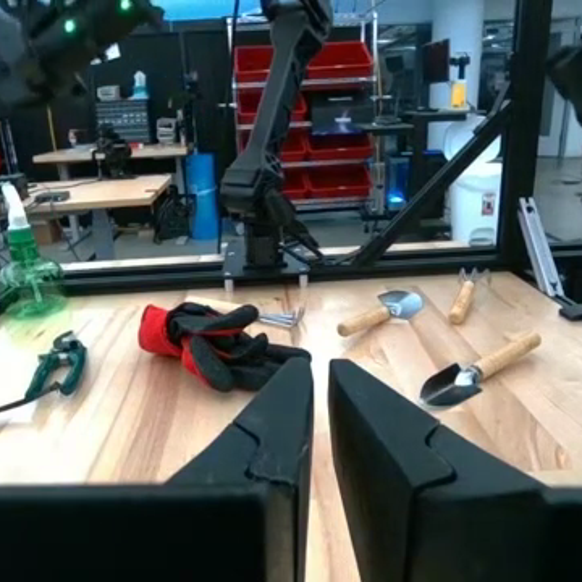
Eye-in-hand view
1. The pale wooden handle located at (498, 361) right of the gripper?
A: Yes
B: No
A
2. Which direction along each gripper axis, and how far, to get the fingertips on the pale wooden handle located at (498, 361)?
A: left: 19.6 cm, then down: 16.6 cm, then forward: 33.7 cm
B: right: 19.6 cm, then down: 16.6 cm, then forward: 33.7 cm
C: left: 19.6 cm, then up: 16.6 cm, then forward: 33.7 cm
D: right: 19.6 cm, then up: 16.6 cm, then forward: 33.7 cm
B
